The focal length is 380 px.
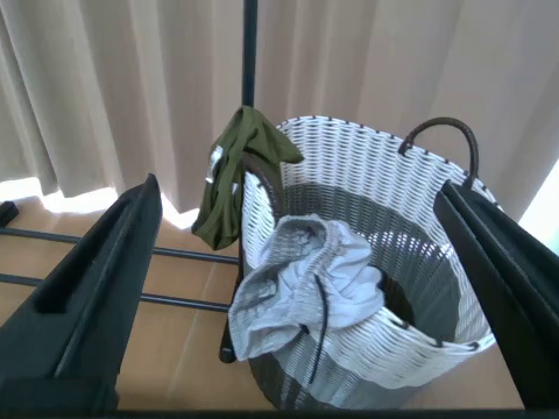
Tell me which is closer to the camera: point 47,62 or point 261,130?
point 261,130

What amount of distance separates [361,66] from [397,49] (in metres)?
0.087

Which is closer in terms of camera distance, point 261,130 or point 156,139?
point 261,130

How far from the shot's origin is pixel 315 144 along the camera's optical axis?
75.0 centimetres

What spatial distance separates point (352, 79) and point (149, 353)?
754mm

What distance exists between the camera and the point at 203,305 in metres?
0.814

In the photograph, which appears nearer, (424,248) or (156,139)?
(424,248)

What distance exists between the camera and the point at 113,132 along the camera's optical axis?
3.143 feet

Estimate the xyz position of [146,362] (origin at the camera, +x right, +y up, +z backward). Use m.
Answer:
(-0.259, -0.298, -0.727)

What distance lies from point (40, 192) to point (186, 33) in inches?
25.83

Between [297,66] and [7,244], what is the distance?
842 millimetres

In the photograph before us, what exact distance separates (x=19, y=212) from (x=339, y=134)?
904mm

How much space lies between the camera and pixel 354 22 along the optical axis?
82.4 centimetres

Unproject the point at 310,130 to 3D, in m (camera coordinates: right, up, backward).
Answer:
(0.060, 0.154, -0.743)

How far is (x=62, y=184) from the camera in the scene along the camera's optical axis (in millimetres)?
1054

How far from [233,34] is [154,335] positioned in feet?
2.192

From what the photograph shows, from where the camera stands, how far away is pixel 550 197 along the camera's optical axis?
0.858 m

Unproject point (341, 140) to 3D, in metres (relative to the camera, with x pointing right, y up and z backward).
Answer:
(0.116, 0.130, -0.708)

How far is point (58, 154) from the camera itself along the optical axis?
3.295 ft

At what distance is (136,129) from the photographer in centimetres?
97.3

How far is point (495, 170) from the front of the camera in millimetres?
971
